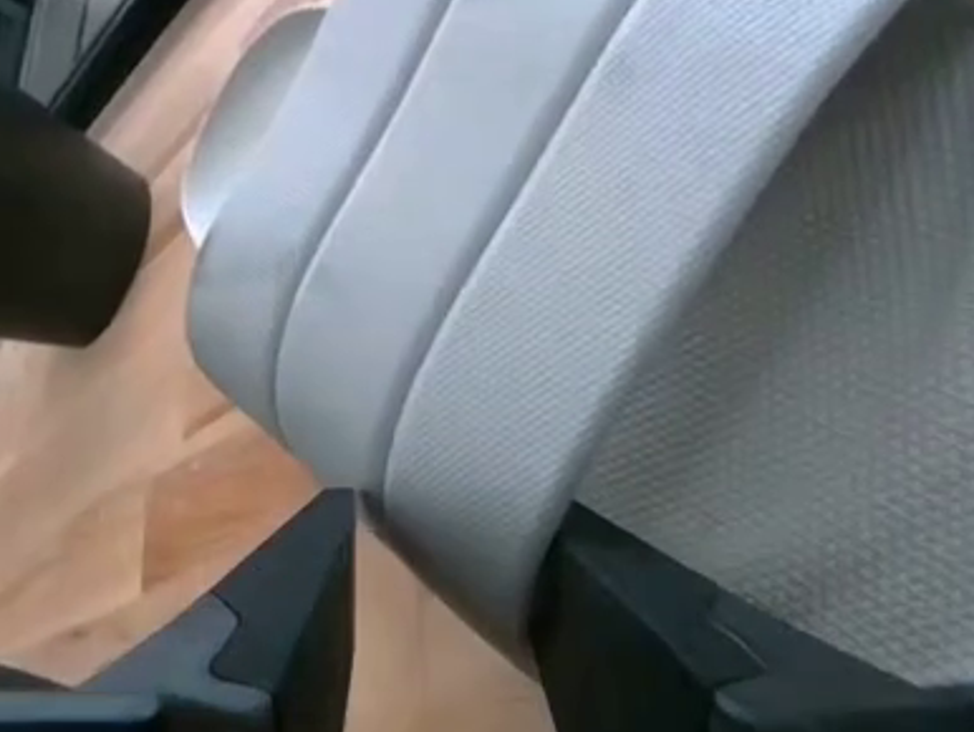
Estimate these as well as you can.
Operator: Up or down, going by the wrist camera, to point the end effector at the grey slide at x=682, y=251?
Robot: up
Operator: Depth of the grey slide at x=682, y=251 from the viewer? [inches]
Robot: about 3.2 in
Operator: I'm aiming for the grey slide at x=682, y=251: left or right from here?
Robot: right
